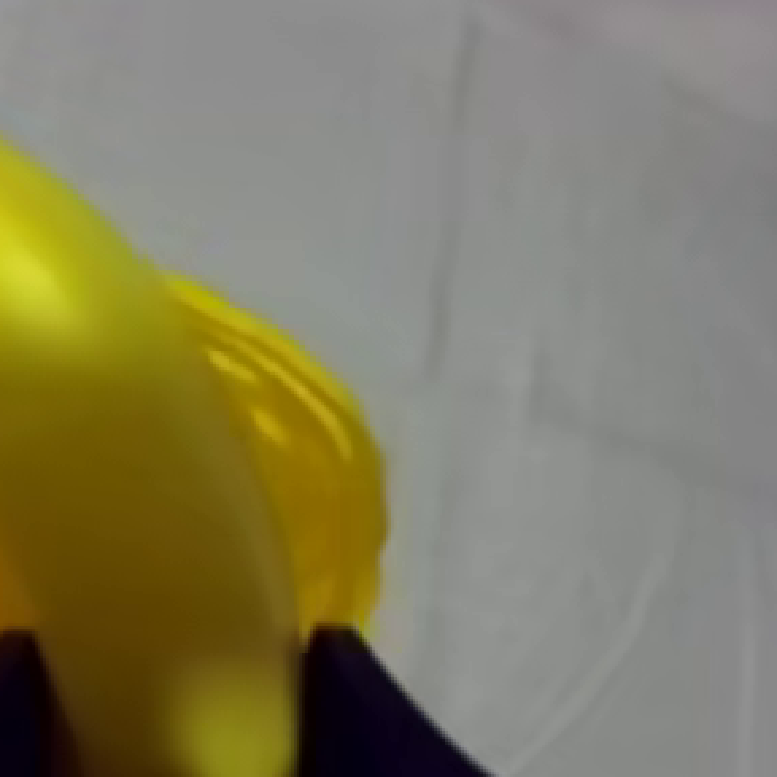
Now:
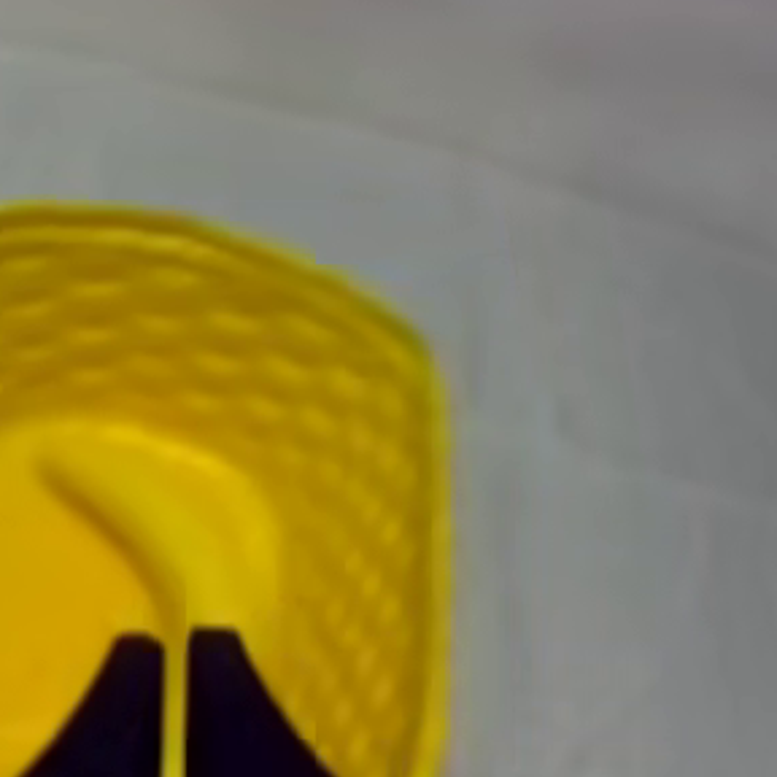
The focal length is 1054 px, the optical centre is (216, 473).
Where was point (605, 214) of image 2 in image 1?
[638, 81]
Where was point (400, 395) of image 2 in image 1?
[331, 482]
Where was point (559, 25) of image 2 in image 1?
out of view
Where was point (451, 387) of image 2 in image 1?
[414, 334]
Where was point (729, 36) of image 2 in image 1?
out of view
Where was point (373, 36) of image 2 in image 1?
out of view
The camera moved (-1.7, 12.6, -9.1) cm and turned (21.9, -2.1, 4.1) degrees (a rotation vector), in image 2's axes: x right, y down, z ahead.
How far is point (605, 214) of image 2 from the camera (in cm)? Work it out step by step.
Match in image 1: (638, 81)
Lens distortion: too large to triangulate
Depth ≈ 55.9 cm
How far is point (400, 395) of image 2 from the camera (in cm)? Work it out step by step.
Match in image 1: (331, 482)
Lens distortion: small
With the camera's turn undone = (331, 482) rotated by (-21.9, 2.1, -4.1) degrees = (397, 897)
Shift in y = 897 − 395 = 502 px
Pixels from centre = 897 − 473 = 424 px
Depth = (focal length × move down − pixels from centre × move ahead) ÷ shift = (1054 × 12.6 − 424 × (-9.1)) ÷ 502 = (13280.4 − (-3858.4)) ÷ 502 = 17138.8 ÷ 502 = 34.1 cm
